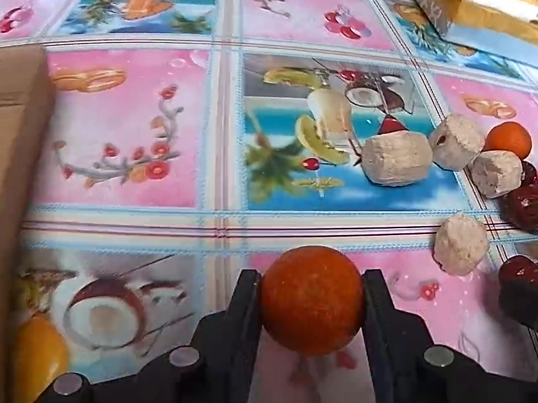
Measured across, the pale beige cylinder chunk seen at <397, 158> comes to 3.7cm.
